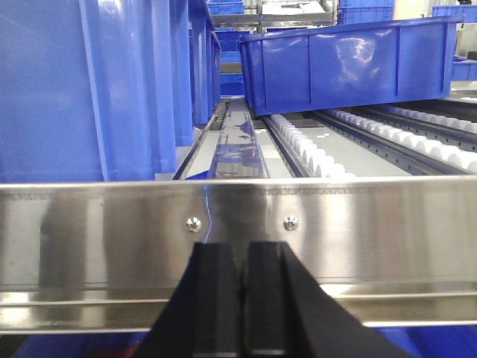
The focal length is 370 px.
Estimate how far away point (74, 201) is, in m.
0.217
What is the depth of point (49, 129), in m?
0.236
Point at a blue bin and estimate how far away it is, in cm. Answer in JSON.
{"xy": [390, 61], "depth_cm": 80.2}
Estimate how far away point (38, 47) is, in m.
0.220
